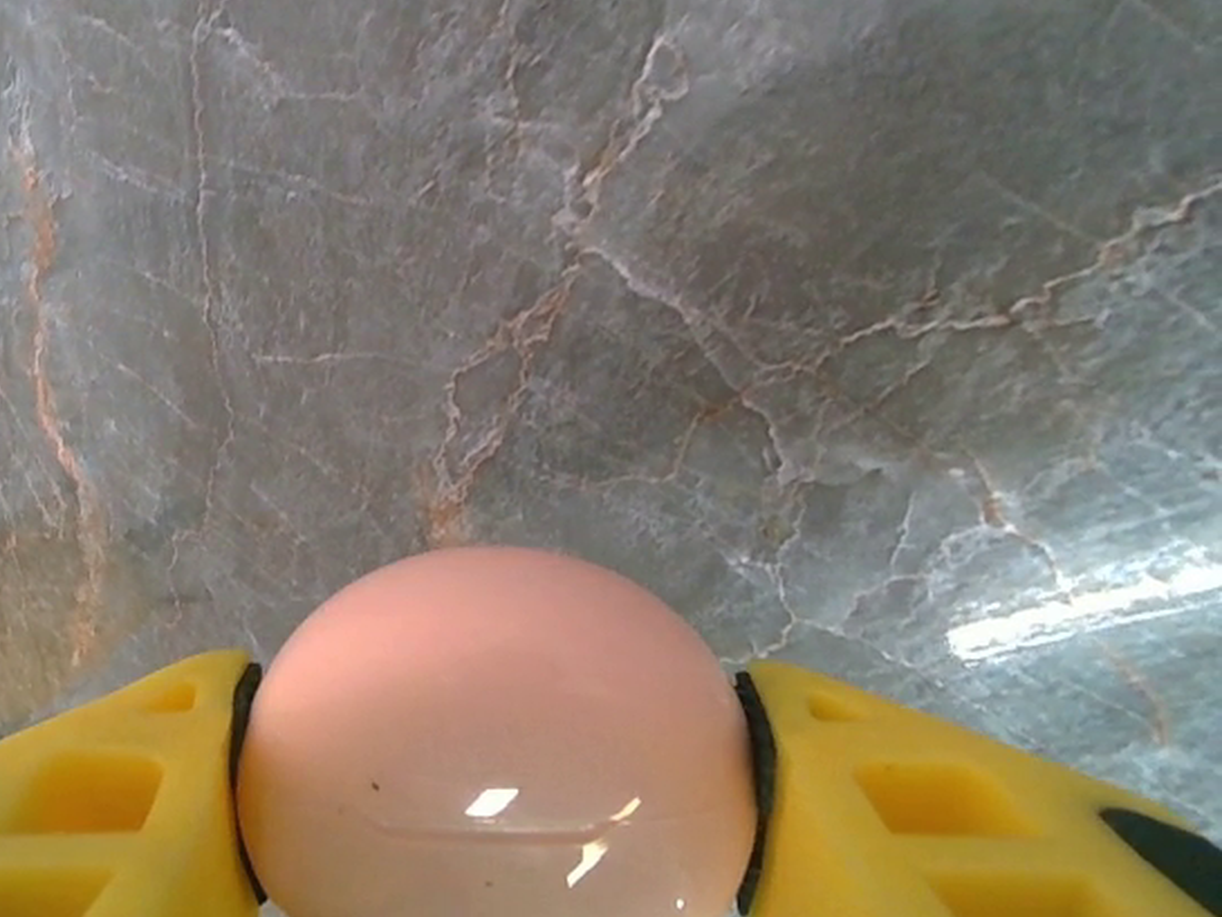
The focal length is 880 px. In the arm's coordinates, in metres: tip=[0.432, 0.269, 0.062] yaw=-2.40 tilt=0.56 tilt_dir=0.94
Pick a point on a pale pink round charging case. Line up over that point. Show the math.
Pale pink round charging case: pixel (498, 745)
Going straight down, the gripper lands at: (517, 708)
Offset right in the image ≈ 0.006 m (as if seen from straight overhead; perspective puts the point's pixel left of the landing spot)
Offset up in the image ≈ 0.014 m (as if seen from straight overhead; perspective puts the point's pixel below the landing spot)
Image right, in the arm's axes = (cos(yaw), sin(yaw)) = (cos(-2.40), sin(-2.40)) = (-0.737, -0.675)
Image up, in the arm's axes = (-sin(yaw), cos(yaw)) = (0.675, -0.737)
Move = offset right × image right + offset up × image up = 0.006 × (-0.737, -0.675) + 0.014 × (0.675, -0.737) = (0.005, -0.014) m
Target = tip + move = (0.432, 0.269) + (0.005, -0.014) = (0.437, 0.255) m
Distance to move = √(0.005² + (-0.014)²) = 0.015 m
Lined up before moving (within 0.02 m)? 0.015 < 0.02, so yes
